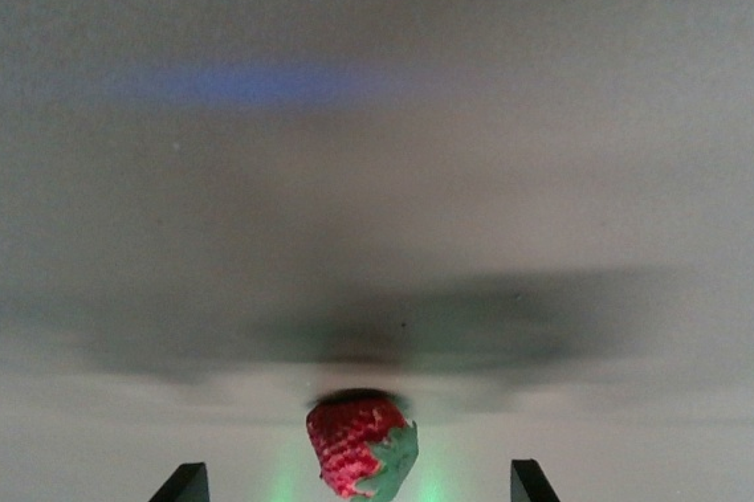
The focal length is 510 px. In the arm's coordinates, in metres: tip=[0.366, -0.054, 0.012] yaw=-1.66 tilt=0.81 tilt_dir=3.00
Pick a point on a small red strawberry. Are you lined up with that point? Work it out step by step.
Small red strawberry: at (362, 437)
Going straight down, the gripper lands at: (360, 468)
Error right in the picture ≈ 0.001 m
Error up in the picture ≈ 0.019 m
Picture right, in the arm's axes = (cos(yaw), sin(yaw)) = (cos(-1.66), sin(-1.66)) = (-0.089, -0.996)
Picture up, in the arm's axes = (-sin(yaw), cos(yaw)) = (0.996, -0.089)
Move = error right × picture right + error up × picture up = 0.001 × (-0.089, -0.996) + 0.019 × (0.996, -0.089) = (0.019, -0.003) m
New position = tip + move = (0.366, -0.054) + (0.019, -0.003) = (0.385, -0.057) m
Distance to move = √(0.019² + (-0.003)²) = 0.019 m
Lined up (within 0.02 m)? 0.019 < 0.02, so yes
